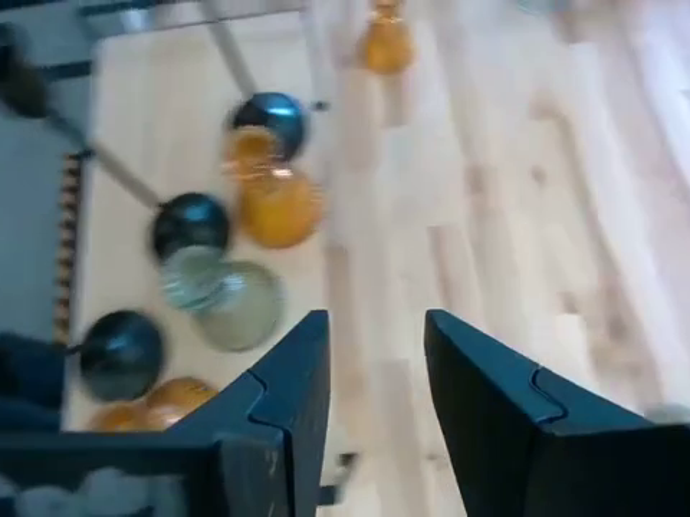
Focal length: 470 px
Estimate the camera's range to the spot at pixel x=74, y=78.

166.4 cm

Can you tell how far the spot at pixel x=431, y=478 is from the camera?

43.5 cm

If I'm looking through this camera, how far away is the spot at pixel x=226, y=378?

33.4 cm

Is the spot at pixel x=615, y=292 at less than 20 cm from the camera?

no

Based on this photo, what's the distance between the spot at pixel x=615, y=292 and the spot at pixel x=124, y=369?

45.5 cm

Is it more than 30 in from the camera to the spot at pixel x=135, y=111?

no

